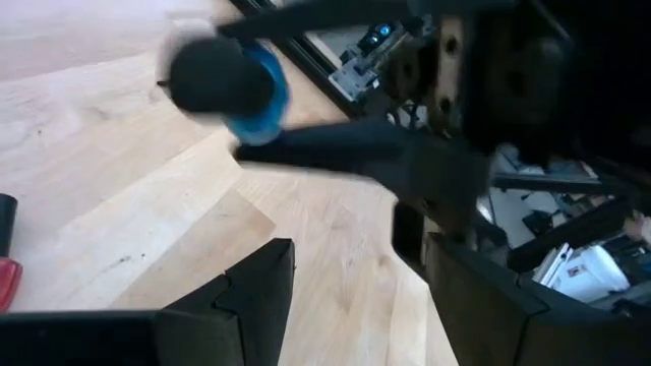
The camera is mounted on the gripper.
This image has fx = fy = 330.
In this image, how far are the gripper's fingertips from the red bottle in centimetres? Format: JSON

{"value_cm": 16.6}

